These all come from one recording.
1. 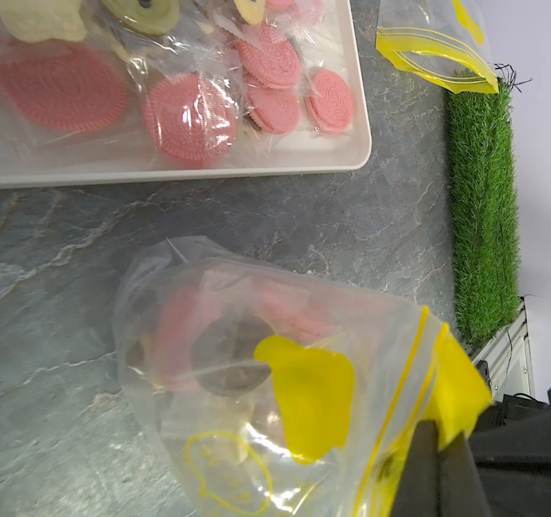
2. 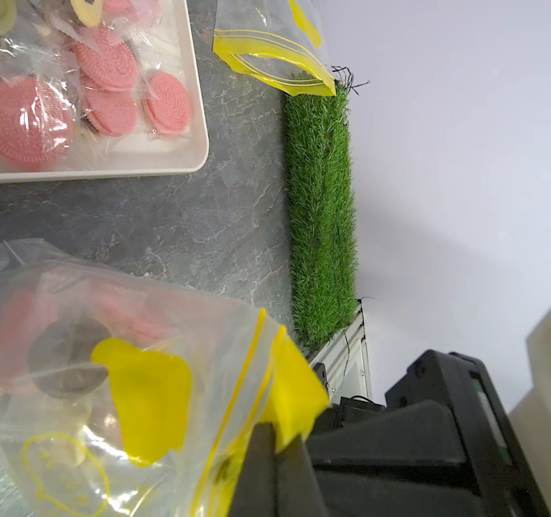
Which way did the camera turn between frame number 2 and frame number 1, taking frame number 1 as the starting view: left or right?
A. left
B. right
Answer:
B
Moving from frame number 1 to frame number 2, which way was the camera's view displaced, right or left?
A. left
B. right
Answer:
B
